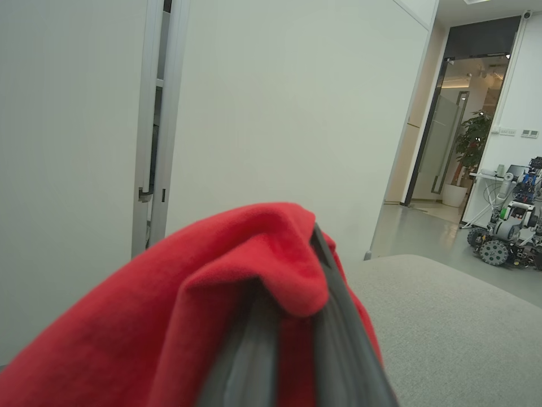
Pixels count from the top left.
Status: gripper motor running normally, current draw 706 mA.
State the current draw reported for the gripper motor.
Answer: 706 mA
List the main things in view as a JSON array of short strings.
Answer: ["red cloth", "gripper", "white panels", "table", "wheeled robot", "potted plant", "doorway", "floor"]
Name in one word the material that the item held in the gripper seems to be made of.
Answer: Fabric
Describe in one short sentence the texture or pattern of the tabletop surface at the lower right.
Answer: It is light grey with a fine, speckled pattern.
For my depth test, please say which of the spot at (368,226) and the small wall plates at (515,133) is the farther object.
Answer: The small wall plates at (515,133).
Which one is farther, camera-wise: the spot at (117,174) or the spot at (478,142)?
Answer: The spot at (478,142).
